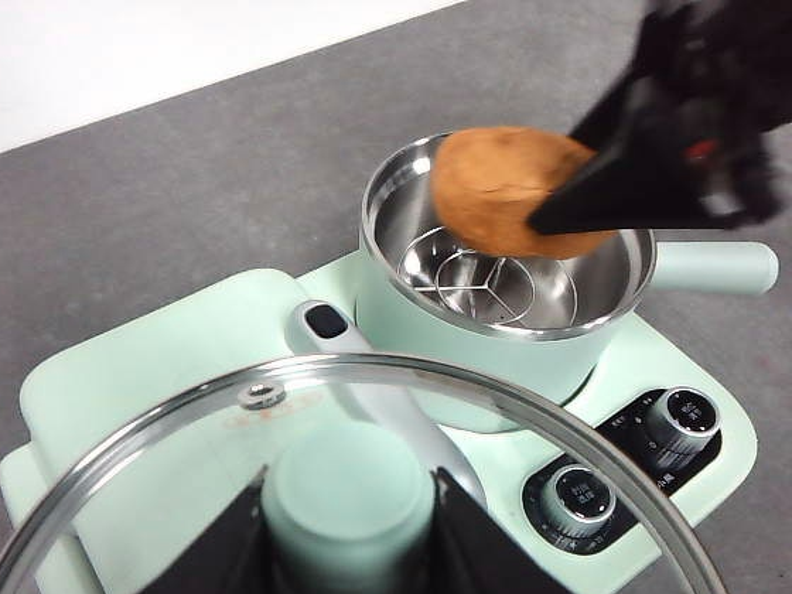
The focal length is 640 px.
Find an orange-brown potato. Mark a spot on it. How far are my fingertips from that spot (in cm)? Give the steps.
Where the fingertips would meet: at (349, 469), depth: about 13.3 cm
Orange-brown potato: at (491, 173), depth: about 31.3 cm
Ahead = object depth - fingertip depth = 31.3 - 13.3 = 18.0 cm
Right of the fingertips: about 6.9 cm
Down from the fingertips: about -10.8 cm
Total distance = sqrt(ahead^2 + right^2 + down^2) = sqrt(18.0^2 + 6.9^2 + (-10.8)^2) = 22.1 cm
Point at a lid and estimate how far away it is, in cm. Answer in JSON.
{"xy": [277, 423], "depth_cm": 32.6}
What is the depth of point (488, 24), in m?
0.759
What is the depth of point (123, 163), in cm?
57.8
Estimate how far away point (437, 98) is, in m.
0.662
